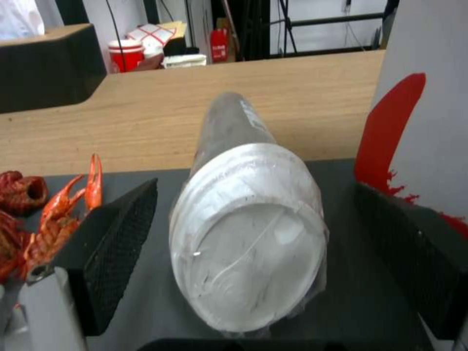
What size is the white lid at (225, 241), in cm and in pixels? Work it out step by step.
Physical size ≈ 7.7 cm
Edge pixels: (171, 252), (323, 222)
Size in pixels = √((323 − 171)² + (252 − 222)²) = 155 px
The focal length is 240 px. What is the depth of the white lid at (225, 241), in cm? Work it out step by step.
Distance from the camera = focal length × physical size ÷ size in pixels = 240 × 7.7 ÷ 155 = 11.9 cm
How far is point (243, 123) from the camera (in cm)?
16.3
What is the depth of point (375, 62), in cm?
39.5
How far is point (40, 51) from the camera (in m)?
0.353
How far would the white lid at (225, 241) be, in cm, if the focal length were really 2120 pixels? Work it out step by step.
Distance from the camera = focal length × physical size ÷ size in pixels = 2120 × 7.7 ÷ 155 = 105.3 cm
